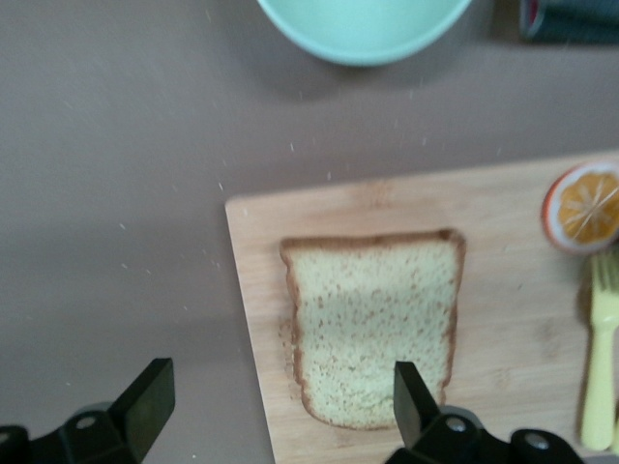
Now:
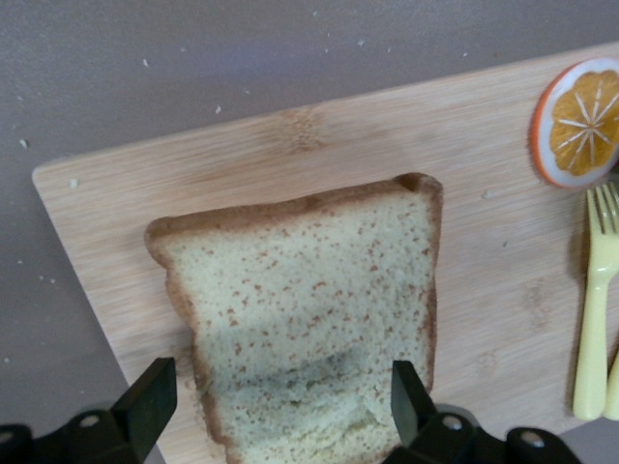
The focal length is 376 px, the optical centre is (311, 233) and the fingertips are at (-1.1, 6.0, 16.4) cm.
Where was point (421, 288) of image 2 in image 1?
[446, 306]
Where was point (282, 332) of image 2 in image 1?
[349, 318]
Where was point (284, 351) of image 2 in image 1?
[349, 331]
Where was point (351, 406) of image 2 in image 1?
[389, 381]
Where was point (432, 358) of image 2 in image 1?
[451, 358]
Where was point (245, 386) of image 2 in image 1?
[321, 348]
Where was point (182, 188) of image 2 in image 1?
[302, 221]
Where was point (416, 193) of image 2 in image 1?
[447, 242]
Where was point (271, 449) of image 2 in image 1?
[331, 397]
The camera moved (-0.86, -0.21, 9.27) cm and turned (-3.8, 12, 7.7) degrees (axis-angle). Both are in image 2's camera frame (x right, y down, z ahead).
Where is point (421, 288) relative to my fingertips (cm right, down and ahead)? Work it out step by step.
Same point in image 1: (446, 306)
Lens distortion: small
Corrected for the turn = (446, 306) rotated by (3.8, -12, -7.7) degrees = (368, 265)
Parallax in x = 368 − 421 = -53 px
Pixels from centre = 368 − 311 = 57 px
Depth = (focal length × move right − pixels from centre × move ahead) / parallax = (376 × (-0.86) − 57 × 9.27) / (-53) = (-323.36 − 528.39) / (-53) = -851.75 / (-53) = 16.1 cm
Right of the camera = (x − centre x) × depth / focal length = (421 − 311) × 16.1 / 376 = 4.7 cm
Down from the camera = (y − centre y) × depth / focal length = (288 − 233) × 16.1 / 376 = 2.4 cm
Offset = (right, down, depth) − fingertips = (4.7, 2.4, 16.1) − (-1.1, 6.0, 16.4) = (5.8, -3.6, -0.3) cm
If I closed now, would that point be between the fingertips? no
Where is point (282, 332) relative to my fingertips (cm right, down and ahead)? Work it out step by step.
Same point in image 1: (349, 318)
Lens distortion: small
Corrected for the turn = (349, 318) rotated by (3.8, -12, -7.7) degrees = (279, 291)
Parallax in y = 291 − 332 = -41 px
Pixels from centre = 291 − 233 = 58 px
Depth = (focal length × move down − pixels from centre × move ahead) / parallax = (376 × (-0.21) − 58 × 9.27) / (-41) = (-78.96 − 537.66) / (-41) = -616.62 / (-41) = 15.0 cm
Right of the camera = (x − centre x) × depth / focal length = (282 − 311) × 15.0 / 376 = -1.2 cm
Down from the camera = (y − centre y) × depth / focal length = (332 − 233) × 15.0 / 376 = 3.9 cm
Offset = (right, down, depth) − fingertips = (-1.2, 3.9, 15.0) − (-1.1, 6.0, 16.4) = (-0.1, -2.1, -1.4) cm
If I closed now, would that point be between the fingertips? no
